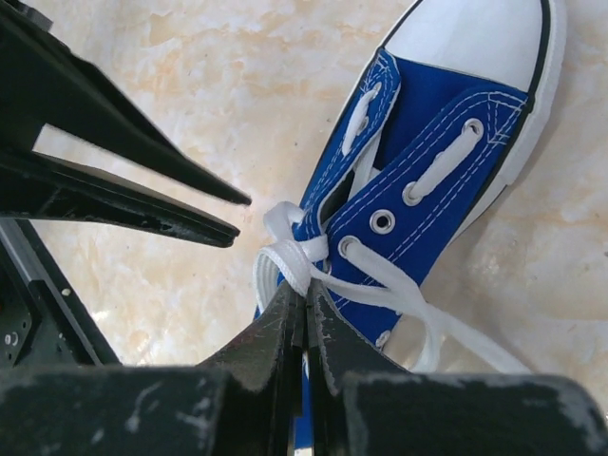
Need to know how much deeper the surface at 568,270 is than the surface at 313,324. In cm, please. Round it. Tell me briefly. Depth difference is 7 centimetres.
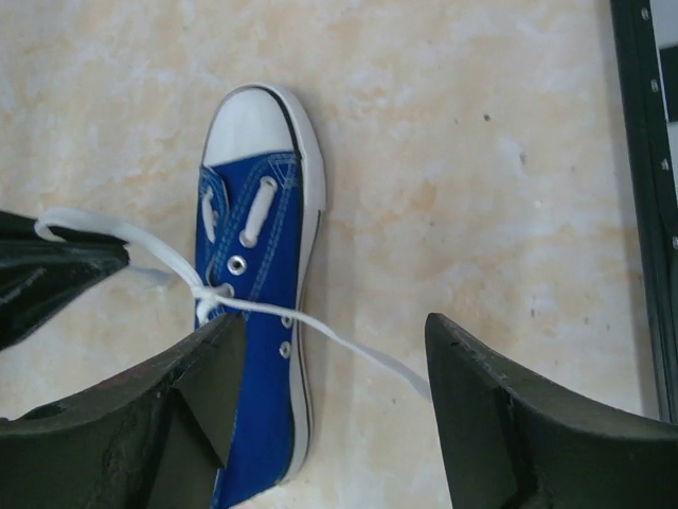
Need to know how much deeper the surface at 634,156 is than the surface at 630,417. In cm, please. Round it. Tell me briefly. Depth difference is 14 centimetres.
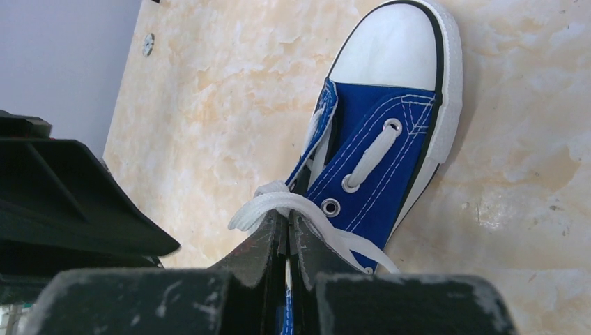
Need to know how much deeper the surface at 219,162 is than the surface at 525,262. In cm, please. Round it. Tell me briefly. Depth difference is 19 centimetres.
